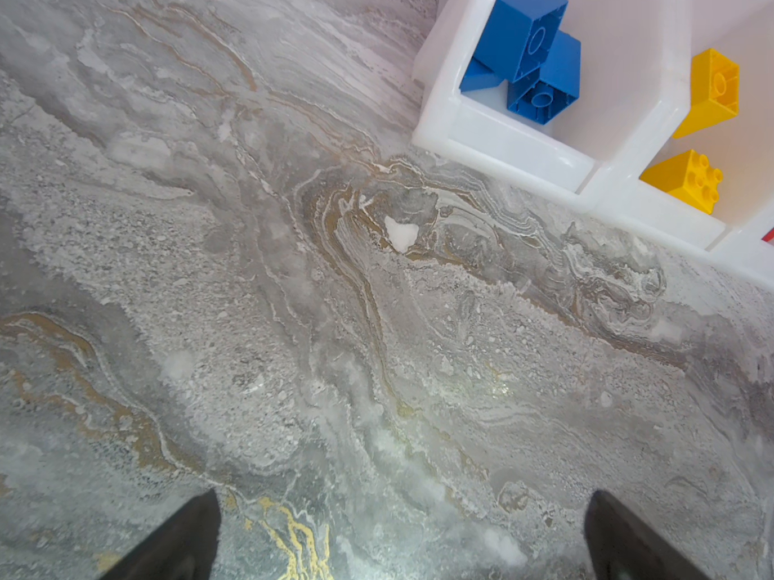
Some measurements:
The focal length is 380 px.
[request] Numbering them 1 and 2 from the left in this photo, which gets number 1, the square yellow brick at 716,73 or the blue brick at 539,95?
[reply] The blue brick.
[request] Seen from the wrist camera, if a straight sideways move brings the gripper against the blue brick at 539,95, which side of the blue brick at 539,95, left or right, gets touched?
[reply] Left.
